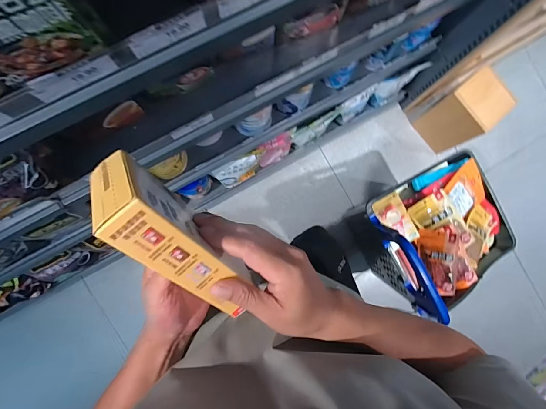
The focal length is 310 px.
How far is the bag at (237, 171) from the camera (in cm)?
118.7
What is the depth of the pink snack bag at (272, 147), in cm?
121.3
